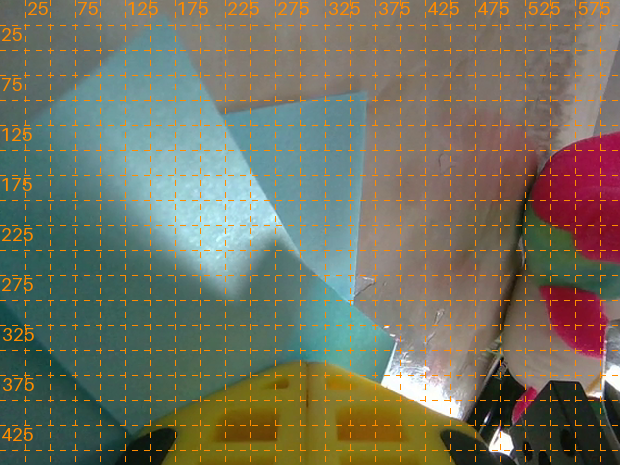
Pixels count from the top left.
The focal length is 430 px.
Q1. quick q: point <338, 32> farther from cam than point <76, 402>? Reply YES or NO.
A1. YES

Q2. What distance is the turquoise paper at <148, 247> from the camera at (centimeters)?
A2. 5.7 centimetres

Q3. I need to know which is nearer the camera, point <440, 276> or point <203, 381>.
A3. point <203, 381>

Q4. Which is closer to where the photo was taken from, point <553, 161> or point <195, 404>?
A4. point <195, 404>

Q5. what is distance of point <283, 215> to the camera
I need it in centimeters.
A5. 7.8 centimetres

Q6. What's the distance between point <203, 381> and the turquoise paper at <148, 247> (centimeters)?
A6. 2.8 centimetres

